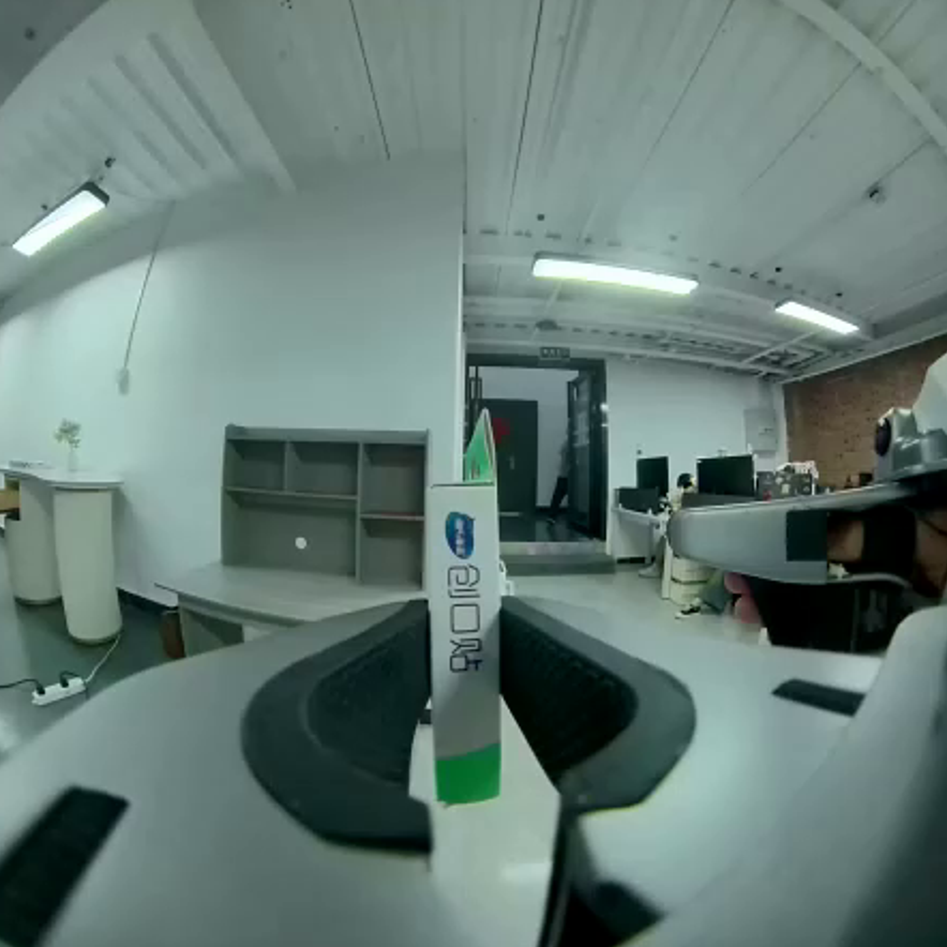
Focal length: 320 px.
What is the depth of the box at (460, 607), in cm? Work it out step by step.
Physical span ≈ 2.2 cm
Edge pixels: (428, 609), (499, 606)
Span in the image = √((499 - 428)² + (609 - 606)²) = 71 px
Depth = focal length × physical span / span in the image = 320 × 2.2 / 71 = 9.9 cm
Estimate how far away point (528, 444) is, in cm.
436.4
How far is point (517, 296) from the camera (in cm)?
280.4
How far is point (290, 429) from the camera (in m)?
1.23
